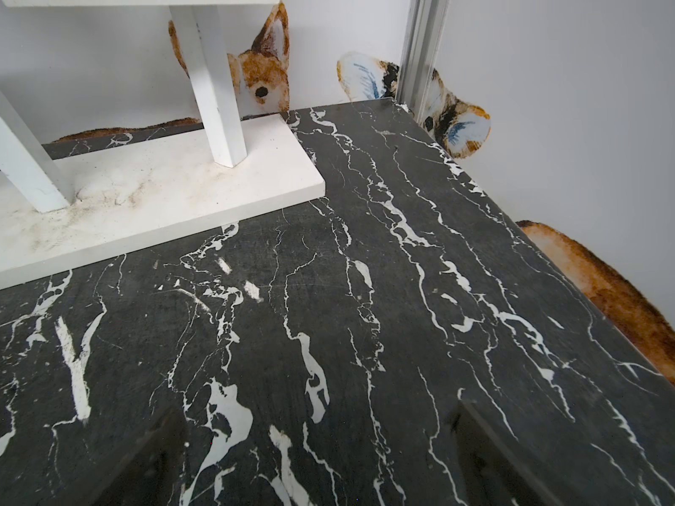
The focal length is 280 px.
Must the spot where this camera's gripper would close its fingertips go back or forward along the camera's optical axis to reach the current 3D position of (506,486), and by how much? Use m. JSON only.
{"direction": "back", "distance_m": 0.028}

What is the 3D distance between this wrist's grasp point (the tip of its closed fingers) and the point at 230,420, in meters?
0.089

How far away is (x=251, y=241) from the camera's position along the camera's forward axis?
0.786 feet

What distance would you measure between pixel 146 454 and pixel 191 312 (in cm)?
13.9

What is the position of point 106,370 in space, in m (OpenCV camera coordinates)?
(-0.145, 0.069, 0.167)

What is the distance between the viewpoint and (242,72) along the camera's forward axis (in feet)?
1.213

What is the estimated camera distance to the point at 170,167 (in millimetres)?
283

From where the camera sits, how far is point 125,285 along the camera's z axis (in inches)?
8.18

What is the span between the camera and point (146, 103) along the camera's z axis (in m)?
0.374

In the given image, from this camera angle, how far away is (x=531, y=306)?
21.0cm

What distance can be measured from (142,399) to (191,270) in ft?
0.296

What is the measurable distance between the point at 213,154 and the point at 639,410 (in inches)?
14.26

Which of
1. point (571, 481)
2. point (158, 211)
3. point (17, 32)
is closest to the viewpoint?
point (571, 481)

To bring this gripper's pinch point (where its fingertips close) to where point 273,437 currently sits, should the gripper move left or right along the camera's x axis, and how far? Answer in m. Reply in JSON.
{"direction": "left", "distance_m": 0.029}

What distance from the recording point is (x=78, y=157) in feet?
0.958

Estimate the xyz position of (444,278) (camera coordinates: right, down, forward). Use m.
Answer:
(0.081, 0.019, 0.222)

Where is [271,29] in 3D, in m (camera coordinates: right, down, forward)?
(-0.083, -0.261, 0.353)

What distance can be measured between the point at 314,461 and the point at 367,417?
35 millimetres

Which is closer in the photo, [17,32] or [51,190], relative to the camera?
[51,190]

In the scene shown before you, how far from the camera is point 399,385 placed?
0.172 metres

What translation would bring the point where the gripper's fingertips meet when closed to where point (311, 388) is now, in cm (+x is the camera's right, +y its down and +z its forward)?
(-1.0, 2.4, 7.3)

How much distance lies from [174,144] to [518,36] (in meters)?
0.377

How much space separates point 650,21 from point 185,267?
1.237 feet

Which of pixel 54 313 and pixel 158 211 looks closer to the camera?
pixel 54 313

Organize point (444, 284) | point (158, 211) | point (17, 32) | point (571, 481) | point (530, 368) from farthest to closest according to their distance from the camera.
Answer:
1. point (17, 32)
2. point (158, 211)
3. point (444, 284)
4. point (530, 368)
5. point (571, 481)

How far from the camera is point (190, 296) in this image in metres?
0.204

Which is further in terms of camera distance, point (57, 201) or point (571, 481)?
point (57, 201)
